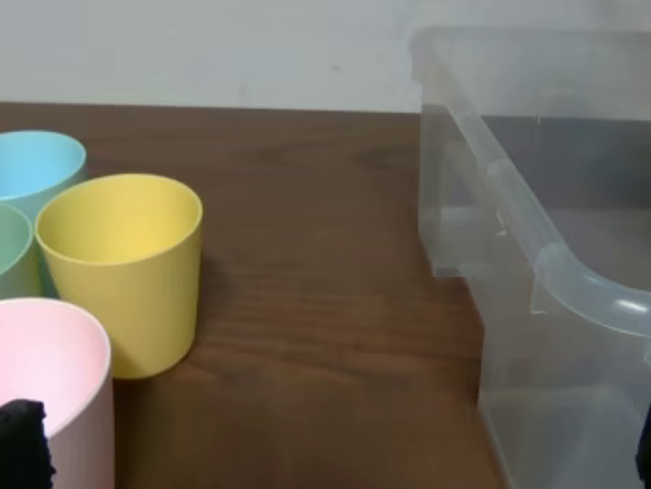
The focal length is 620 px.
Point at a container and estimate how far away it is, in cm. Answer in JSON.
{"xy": [571, 119], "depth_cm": 41.2}
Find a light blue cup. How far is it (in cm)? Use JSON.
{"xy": [16, 169], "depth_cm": 35.9}
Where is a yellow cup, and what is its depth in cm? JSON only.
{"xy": [119, 226], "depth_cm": 33.2}
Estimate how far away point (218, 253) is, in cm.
41.0
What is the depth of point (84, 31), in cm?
56.9
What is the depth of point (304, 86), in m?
0.594
